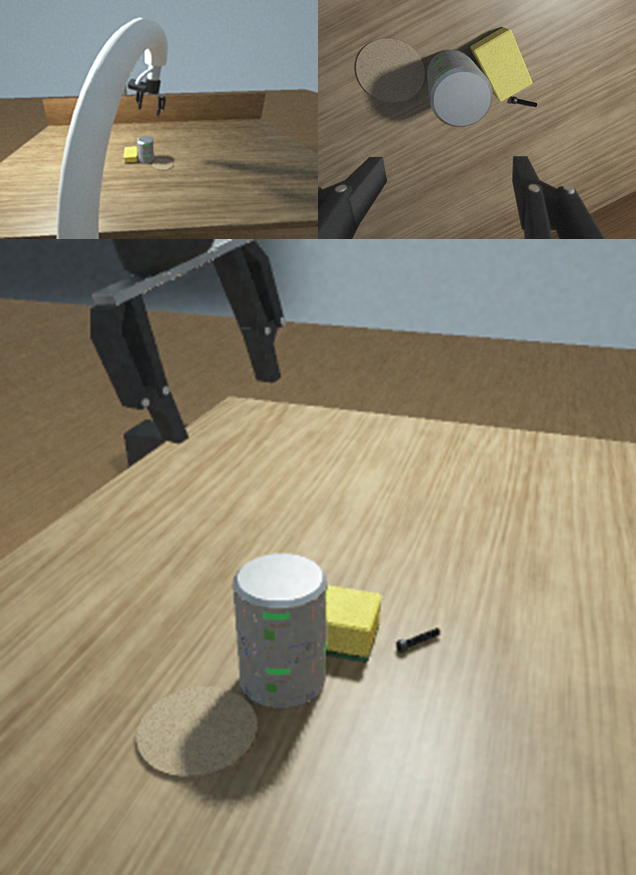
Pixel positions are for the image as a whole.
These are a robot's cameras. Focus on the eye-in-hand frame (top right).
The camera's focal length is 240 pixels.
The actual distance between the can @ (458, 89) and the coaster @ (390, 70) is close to 13 cm.
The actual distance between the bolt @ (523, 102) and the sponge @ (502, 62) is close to 10 cm.
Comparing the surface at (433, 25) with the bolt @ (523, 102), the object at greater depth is the bolt @ (523, 102).
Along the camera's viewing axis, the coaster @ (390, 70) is 35 cm out.
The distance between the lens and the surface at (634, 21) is 40 cm.
